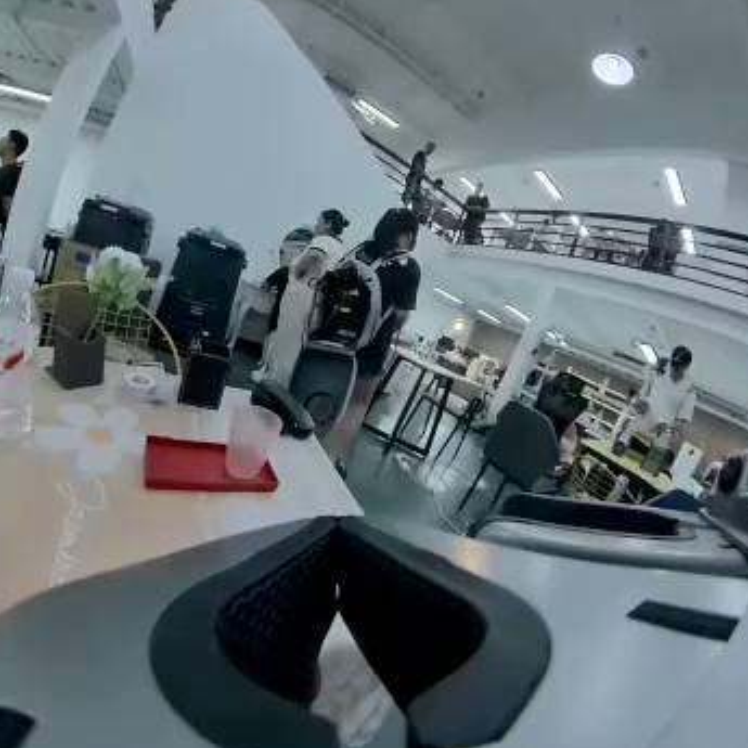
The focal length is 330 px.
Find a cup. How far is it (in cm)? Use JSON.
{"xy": [254, 426], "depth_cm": 47.3}
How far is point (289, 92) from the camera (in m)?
2.736
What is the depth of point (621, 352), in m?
4.178
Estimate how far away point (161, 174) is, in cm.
246.0
